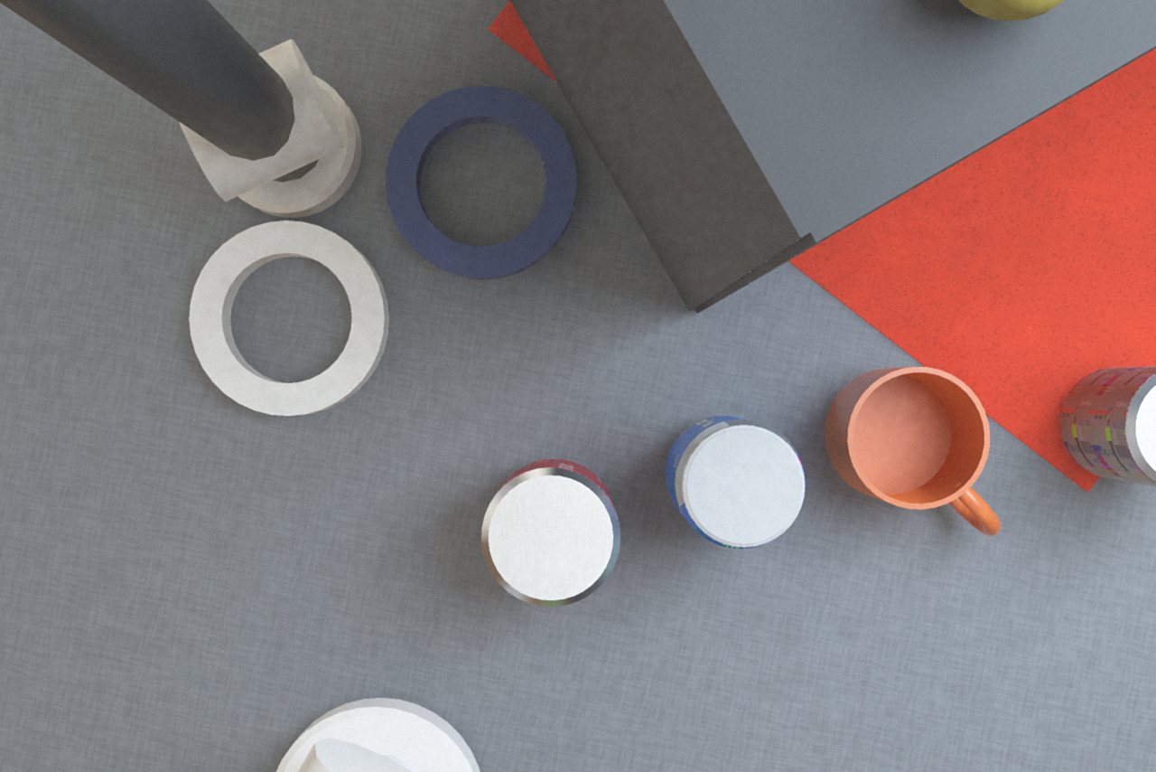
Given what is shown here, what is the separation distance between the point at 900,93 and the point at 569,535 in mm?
417

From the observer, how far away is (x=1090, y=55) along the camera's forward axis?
0.478 m

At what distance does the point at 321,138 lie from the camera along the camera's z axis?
83.7 cm

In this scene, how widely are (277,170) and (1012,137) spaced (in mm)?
433

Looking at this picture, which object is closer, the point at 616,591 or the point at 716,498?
the point at 716,498

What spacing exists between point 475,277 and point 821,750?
349 millimetres

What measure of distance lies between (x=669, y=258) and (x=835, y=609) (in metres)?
0.238

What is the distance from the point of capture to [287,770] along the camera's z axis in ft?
3.023

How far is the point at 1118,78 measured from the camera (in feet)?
3.129

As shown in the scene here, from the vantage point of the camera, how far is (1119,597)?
0.956 metres

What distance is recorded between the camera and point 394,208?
3.059ft

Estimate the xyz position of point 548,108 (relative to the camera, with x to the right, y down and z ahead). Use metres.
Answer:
(-0.018, -0.165, 0.956)

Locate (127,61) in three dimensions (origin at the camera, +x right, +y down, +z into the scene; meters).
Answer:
(-0.165, -0.119, 0.586)

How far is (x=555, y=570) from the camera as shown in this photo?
2.777 feet

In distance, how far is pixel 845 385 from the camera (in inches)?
37.62

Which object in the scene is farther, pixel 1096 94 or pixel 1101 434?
pixel 1096 94

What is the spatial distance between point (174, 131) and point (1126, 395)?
0.565m

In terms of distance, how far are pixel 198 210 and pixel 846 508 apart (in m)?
0.426

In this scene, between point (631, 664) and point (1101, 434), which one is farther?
point (631, 664)

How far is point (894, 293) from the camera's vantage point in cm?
95.4

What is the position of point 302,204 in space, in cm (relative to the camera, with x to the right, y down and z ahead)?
(-15.9, -10.4, 92.3)
